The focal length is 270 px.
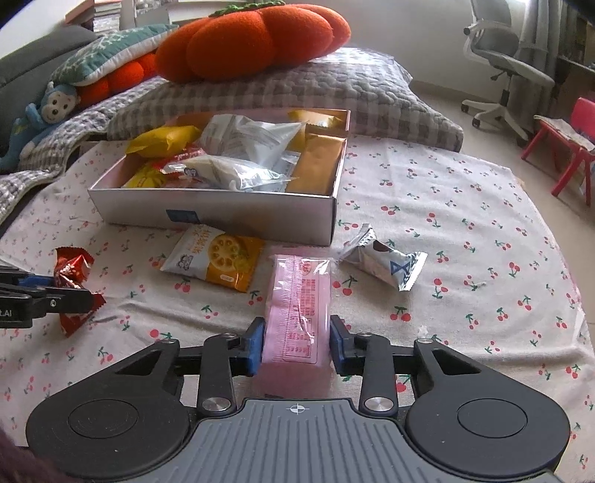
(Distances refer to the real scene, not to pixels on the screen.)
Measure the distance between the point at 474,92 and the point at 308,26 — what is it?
6.814ft

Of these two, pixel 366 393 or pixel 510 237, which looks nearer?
pixel 366 393

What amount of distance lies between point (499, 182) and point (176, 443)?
1.296 feet

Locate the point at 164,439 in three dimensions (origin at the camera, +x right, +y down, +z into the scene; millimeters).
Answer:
(-26, 36, 41)

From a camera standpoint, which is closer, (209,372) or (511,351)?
(209,372)

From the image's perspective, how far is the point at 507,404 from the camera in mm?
45

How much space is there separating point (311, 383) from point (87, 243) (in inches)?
10.95

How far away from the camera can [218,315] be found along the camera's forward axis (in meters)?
0.175

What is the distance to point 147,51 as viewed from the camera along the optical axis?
0.565 meters

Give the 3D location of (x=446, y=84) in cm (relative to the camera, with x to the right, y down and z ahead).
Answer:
(114.2, -132.9, 161.9)

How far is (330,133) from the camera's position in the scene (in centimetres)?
24.2

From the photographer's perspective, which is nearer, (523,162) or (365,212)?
(365,212)

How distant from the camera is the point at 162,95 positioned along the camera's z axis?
394 mm

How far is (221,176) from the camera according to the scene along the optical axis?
214 mm

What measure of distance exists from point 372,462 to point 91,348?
0.677 feet

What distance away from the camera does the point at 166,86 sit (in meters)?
0.412

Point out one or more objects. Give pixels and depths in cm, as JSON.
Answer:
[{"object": "silver wrapped snack", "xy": [383, 260], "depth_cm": 18.1}, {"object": "white-and-orange snack bag", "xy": [216, 256], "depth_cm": 19.5}, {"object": "orange pumpkin cushion", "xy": [253, 41], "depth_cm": 30.6}, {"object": "box", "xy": [223, 216], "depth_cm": 20.9}, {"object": "pink wafer packet", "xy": [299, 294], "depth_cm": 13.4}]

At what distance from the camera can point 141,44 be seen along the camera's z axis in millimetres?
518
